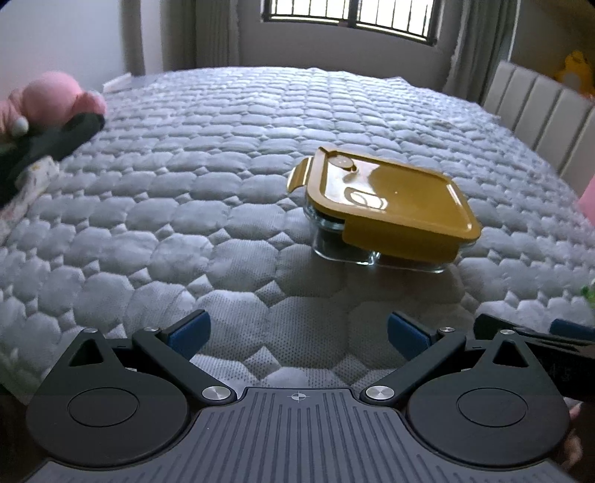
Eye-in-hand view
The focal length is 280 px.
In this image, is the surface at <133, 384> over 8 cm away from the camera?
nope
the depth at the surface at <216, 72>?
104.4 cm, roughly.
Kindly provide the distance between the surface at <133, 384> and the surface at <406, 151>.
About 58.3 cm.
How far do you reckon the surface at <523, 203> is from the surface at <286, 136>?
About 51.1 cm apart.
